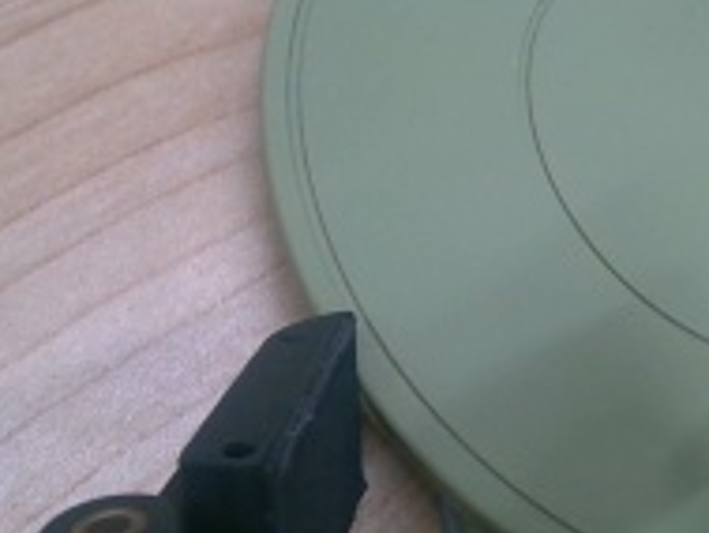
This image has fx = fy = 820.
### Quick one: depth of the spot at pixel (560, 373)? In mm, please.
98 mm

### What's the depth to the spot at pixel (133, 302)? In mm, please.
120 mm

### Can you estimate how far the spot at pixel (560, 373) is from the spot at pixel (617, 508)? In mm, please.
18 mm

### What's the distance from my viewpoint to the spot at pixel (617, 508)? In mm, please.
92 mm

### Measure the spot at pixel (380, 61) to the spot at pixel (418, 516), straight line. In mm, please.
64 mm

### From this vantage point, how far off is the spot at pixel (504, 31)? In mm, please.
125 mm

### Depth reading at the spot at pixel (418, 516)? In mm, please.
114 mm

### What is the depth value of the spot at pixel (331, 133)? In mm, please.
123 mm

